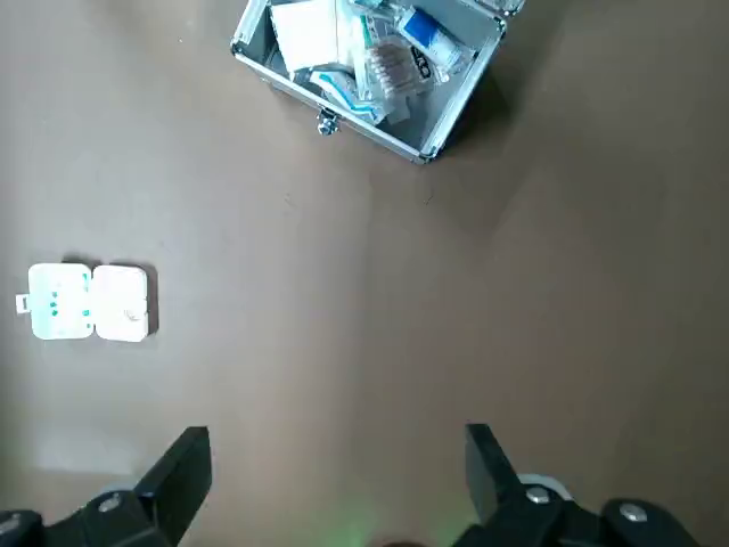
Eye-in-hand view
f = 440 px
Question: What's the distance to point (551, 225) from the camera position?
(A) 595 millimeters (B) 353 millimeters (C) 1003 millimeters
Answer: (A)

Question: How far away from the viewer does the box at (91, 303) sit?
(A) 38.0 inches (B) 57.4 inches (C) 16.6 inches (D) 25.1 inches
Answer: (D)

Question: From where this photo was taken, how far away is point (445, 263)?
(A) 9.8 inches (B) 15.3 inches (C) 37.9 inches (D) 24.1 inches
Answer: (D)

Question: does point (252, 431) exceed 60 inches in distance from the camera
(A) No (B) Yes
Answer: (A)

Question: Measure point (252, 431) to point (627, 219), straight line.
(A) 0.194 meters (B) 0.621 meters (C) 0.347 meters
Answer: (B)

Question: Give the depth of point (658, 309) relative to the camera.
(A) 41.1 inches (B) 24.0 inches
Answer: (B)

